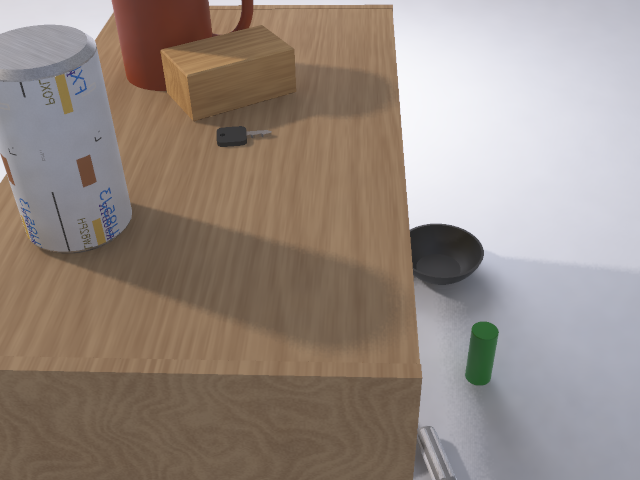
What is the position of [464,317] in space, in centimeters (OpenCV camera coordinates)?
(16.2, 8.7, 85.6)

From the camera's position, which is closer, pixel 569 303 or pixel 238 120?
pixel 238 120

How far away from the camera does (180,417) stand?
1.347 ft

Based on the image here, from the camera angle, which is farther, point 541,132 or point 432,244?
point 541,132

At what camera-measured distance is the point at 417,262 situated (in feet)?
3.038

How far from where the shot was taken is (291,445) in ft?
1.382

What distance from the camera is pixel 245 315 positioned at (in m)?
0.422

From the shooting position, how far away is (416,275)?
2.879ft

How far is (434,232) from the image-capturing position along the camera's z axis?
0.940m

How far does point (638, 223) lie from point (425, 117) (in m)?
0.375

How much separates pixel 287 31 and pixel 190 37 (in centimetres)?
13.6

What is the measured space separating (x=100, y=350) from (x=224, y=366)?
6.8 cm

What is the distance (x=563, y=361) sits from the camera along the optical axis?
801 millimetres

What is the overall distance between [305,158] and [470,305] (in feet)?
1.294

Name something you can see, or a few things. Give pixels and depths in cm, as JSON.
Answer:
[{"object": "can", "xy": [60, 139], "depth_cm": 41.6}, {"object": "cylinder", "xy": [481, 353], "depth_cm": 74.8}]

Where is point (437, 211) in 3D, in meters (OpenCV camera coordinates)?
(0.156, -0.038, 1.013)

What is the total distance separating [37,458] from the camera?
440 millimetres
